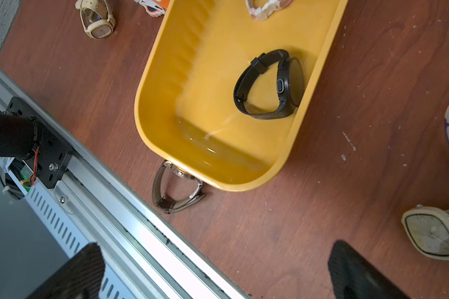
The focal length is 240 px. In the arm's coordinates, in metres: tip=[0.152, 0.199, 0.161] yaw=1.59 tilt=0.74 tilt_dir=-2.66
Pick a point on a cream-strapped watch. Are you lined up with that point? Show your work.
Cream-strapped watch: at (99, 27)
Spot straight below the gripper: (279, 205)
Error right in the image ≈ -0.251 m
Error up in the image ≈ 0.225 m
Image right, in the arm's axes = (cos(yaw), sin(yaw)) = (cos(1.59), sin(1.59)) = (-0.019, 1.000)
Image up, in the arm's axes = (-sin(yaw), cos(yaw)) = (-1.000, -0.019)
Move = error right · image right + error up · image up = -0.251 · (-0.019, 1.000) + 0.225 · (-1.000, -0.019) = (-0.220, -0.255) m
Target = tip + move = (0.152, 0.199) + (-0.220, -0.255) = (-0.068, -0.056) m
Distance to move = √((-0.220)² + (-0.255)²) = 0.337 m
Lined up (within 0.02 m)? 0.337 ≥ 0.02, so no
